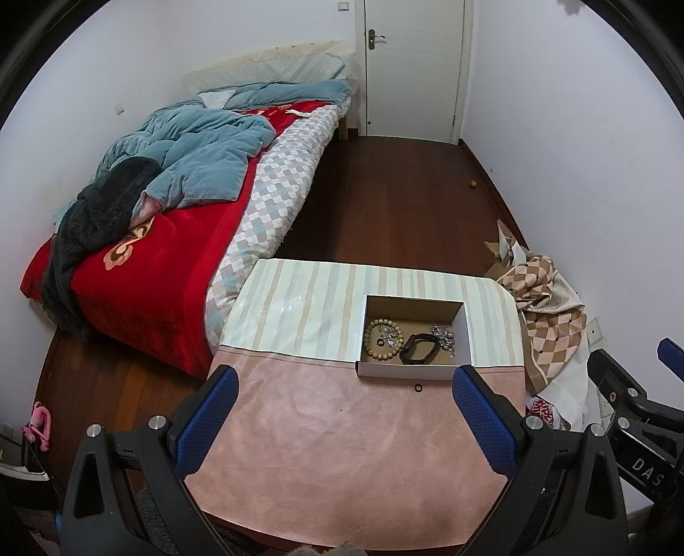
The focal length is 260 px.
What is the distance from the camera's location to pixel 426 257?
1.20 metres

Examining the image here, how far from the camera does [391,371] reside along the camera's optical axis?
0.39 metres

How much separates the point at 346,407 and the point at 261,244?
1.430 feet

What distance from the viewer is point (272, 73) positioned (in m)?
1.55

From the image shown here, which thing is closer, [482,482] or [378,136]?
[482,482]

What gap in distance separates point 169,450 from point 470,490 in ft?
1.44

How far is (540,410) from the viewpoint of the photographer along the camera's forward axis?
1.907 feet

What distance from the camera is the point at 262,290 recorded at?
0.54 m

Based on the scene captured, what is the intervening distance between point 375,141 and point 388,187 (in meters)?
0.82

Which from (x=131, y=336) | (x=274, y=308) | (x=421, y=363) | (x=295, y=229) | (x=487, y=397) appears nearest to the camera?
(x=487, y=397)

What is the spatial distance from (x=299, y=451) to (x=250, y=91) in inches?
90.37

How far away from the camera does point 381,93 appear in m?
1.77

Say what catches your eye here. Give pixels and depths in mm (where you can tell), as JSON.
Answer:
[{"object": "bed", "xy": [170, 239], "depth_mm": 574}, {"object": "wooden bead bracelet", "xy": [383, 339]}, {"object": "black band", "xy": [421, 349]}, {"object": "open white cardboard box", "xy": [410, 371], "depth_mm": 385}, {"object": "table", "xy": [342, 448], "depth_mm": 354}, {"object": "striped cloth", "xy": [308, 308], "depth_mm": 511}]

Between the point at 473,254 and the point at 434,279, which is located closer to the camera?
the point at 434,279

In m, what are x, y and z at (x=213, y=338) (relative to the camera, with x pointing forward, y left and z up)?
(0.501, 0.276, -0.103)

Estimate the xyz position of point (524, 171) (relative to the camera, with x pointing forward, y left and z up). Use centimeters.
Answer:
(107.3, -98.3, 64.8)

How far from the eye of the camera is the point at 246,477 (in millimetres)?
321

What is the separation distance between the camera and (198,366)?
0.58 meters
